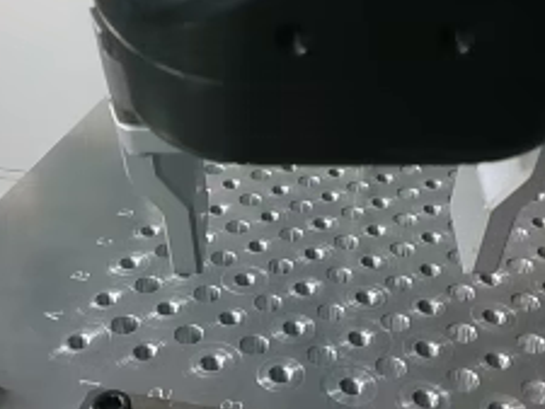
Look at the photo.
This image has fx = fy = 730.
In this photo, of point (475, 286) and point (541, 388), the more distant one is point (475, 286).
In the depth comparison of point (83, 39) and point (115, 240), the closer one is point (115, 240).
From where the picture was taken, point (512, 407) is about 19.7 cm away.
